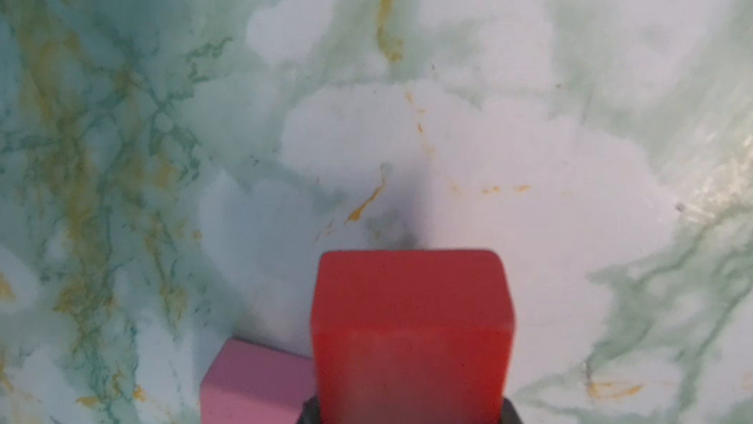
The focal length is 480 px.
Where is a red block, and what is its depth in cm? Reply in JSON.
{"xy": [413, 322], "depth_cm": 7.1}
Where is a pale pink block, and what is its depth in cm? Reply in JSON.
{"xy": [261, 381], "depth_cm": 11.7}
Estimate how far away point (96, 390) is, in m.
0.150
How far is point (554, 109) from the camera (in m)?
0.093
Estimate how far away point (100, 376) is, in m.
0.147
